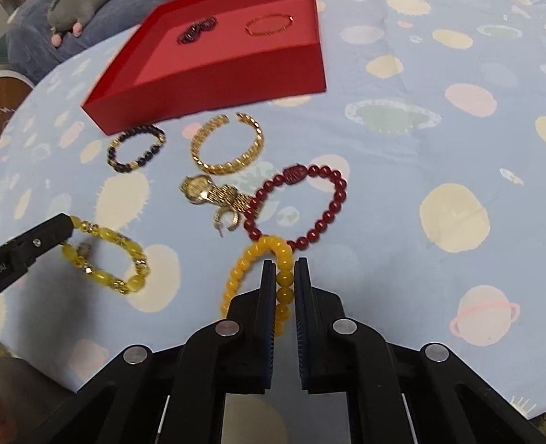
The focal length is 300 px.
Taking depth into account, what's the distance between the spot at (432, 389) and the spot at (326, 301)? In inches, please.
1.8 inches
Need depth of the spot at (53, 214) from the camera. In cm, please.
25.3 centimeters
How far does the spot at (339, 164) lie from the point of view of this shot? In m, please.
0.193 meters
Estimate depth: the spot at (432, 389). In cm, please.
5.2 centimeters
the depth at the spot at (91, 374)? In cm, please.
16.5 centimeters
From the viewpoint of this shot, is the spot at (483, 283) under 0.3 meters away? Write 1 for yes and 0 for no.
1
